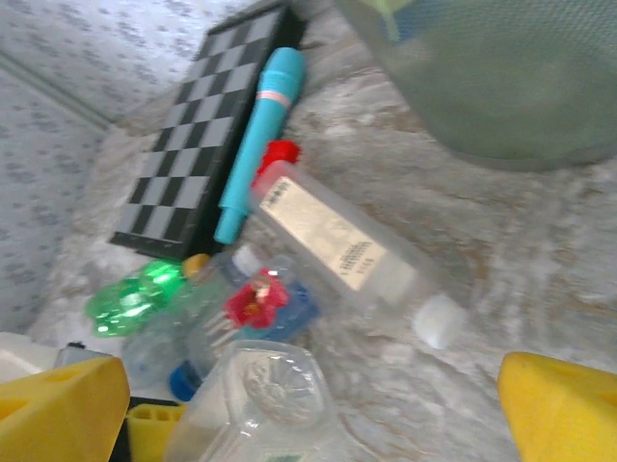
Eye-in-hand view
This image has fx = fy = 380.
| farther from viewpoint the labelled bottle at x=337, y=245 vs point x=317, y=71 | point x=317, y=71 |
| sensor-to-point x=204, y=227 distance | 15.8 inches |
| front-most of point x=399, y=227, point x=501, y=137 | point x=501, y=137 |
